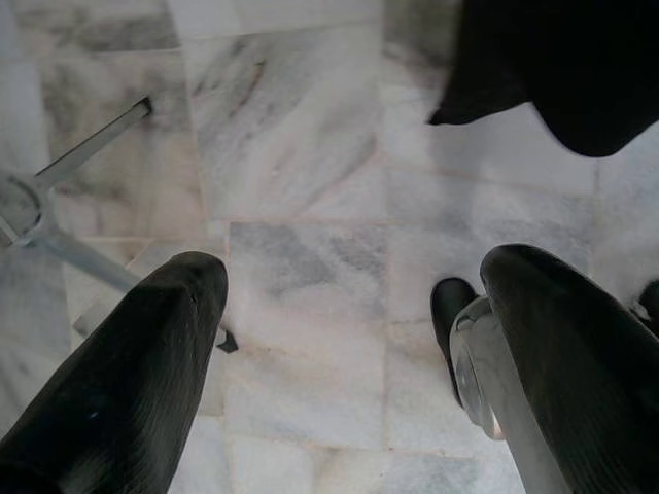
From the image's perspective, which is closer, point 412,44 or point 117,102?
point 412,44

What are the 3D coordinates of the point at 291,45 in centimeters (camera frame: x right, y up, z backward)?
(-6.6, 31.5, -65.4)

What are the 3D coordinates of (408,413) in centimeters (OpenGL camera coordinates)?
(11.1, -25.1, -62.9)

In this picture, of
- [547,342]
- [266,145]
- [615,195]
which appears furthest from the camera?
[266,145]

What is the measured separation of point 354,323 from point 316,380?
0.111 m

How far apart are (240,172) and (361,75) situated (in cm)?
24.2

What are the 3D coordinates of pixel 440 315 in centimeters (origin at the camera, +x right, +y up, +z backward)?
(15.0, -9.8, -59.3)

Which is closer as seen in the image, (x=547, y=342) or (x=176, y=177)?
(x=547, y=342)

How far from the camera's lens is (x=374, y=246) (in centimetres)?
63.2

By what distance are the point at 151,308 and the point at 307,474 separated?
698 millimetres

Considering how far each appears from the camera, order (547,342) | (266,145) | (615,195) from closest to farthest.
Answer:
1. (547,342)
2. (615,195)
3. (266,145)

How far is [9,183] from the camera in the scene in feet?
1.265

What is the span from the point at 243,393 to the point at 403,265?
33.7 cm

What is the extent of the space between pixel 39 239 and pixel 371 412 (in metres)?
0.493

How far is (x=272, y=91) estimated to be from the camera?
66.3 cm

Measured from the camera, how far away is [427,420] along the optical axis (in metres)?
0.624

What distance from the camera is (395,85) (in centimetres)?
62.0

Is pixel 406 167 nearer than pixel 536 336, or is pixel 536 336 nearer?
pixel 536 336

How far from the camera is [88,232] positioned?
754 mm

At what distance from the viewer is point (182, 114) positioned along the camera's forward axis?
0.701 metres

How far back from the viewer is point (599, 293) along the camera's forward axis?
0.074m

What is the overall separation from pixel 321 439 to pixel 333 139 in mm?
472

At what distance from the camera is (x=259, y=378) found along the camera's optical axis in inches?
26.80
